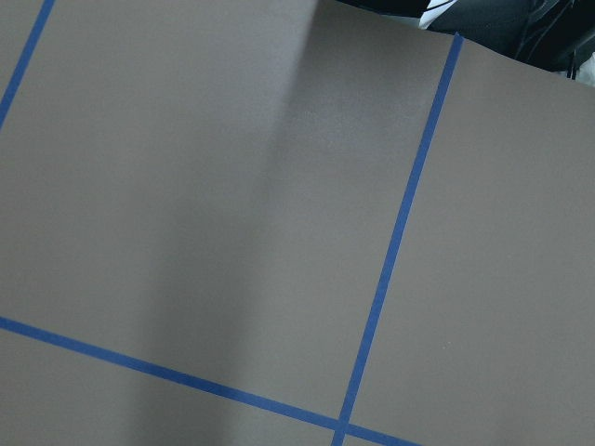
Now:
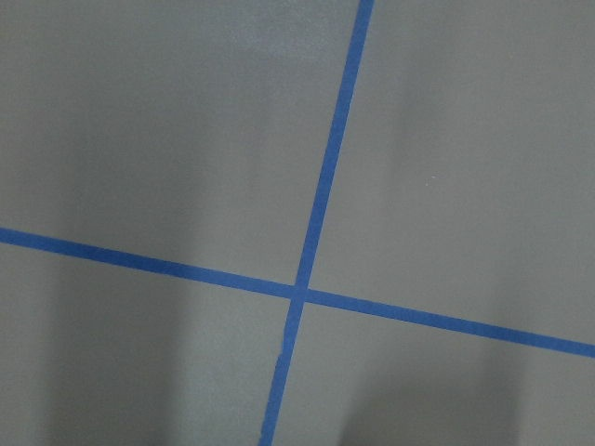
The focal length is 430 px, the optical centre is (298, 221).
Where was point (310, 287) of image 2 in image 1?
[350, 422]
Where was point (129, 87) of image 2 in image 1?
[229, 258]
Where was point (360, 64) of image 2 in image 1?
[397, 251]
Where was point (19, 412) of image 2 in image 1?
out of view
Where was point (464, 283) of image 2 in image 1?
[473, 429]
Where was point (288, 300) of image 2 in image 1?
[332, 431]
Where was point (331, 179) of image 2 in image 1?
[371, 336]
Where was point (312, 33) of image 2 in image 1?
[364, 227]
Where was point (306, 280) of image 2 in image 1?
[347, 416]
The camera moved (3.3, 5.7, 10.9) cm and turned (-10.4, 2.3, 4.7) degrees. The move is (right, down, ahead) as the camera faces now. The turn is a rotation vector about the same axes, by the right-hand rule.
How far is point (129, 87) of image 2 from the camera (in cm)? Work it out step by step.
Same point in image 1: (229, 258)
Lens distortion: small
Corrected for the turn = (229, 258) rotated by (10.4, -2.3, -4.7) degrees = (211, 186)
Parallax in y = 186 − 87 = 99 px
Pixels from centre = 186 − 221 = -35 px
Depth = (focal length × move down − pixels from centre × move ahead) / parallax = (430 × 5.7 − (-35) × 10.9) / 99 = (2451 − (-381.5)) / 99 = 2832.5 / 99 = 28.6 cm
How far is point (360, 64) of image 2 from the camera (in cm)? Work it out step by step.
Same point in image 1: (397, 251)
Lens distortion: small
Corrected for the turn = (397, 251) rotated by (10.4, -2.3, -4.7) degrees = (378, 165)
Parallax in y = 165 − 64 = 101 px
Pixels from centre = 165 − 221 = -56 px
Depth = (focal length × move down − pixels from centre × move ahead) / parallax = (430 × 5.7 − (-56) × 10.9) / 101 = (2451 − (-610.4)) / 101 = 3061.4 / 101 = 30.3 cm
